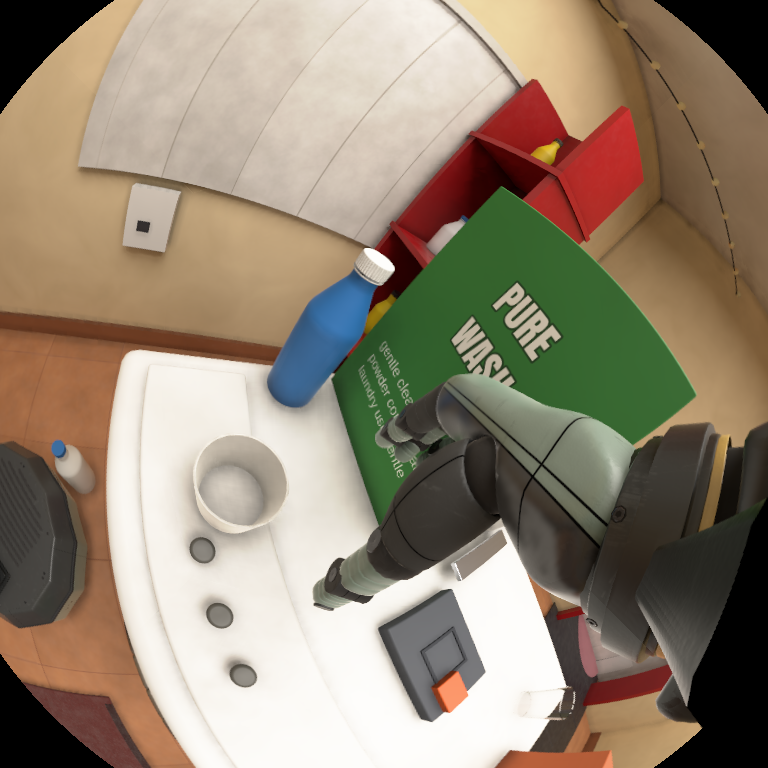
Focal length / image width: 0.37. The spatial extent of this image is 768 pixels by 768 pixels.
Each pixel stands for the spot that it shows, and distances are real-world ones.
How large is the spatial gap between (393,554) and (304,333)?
23.9 cm

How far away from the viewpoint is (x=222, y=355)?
1303mm

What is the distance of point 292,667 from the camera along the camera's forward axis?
15.6 centimetres

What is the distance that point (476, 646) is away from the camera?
275mm

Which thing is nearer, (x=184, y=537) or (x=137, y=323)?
(x=184, y=537)

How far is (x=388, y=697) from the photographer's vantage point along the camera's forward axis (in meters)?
0.176

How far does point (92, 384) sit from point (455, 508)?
1.432 metres

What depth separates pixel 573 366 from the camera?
185 millimetres

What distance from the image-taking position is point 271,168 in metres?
0.677

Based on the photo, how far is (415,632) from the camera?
23.6 centimetres

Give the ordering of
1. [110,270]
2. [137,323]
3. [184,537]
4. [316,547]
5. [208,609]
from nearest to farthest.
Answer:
[208,609] → [184,537] → [316,547] → [110,270] → [137,323]

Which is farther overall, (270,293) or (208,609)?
(270,293)

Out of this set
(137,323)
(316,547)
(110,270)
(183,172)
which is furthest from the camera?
(137,323)

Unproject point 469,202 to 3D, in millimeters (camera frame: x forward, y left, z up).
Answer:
(971, -355, 754)

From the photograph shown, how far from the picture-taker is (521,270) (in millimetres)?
221

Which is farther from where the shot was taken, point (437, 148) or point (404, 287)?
point (404, 287)

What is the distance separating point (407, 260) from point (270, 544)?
1.184 meters

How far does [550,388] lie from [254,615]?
0.324 meters

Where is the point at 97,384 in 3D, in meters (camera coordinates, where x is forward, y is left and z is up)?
(0.765, 1.227, -0.002)

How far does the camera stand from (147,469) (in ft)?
0.634

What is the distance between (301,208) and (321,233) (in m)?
0.158

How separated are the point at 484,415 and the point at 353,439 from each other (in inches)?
11.91

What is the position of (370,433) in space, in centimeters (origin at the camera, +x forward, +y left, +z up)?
(35.8, 1.7, -6.3)
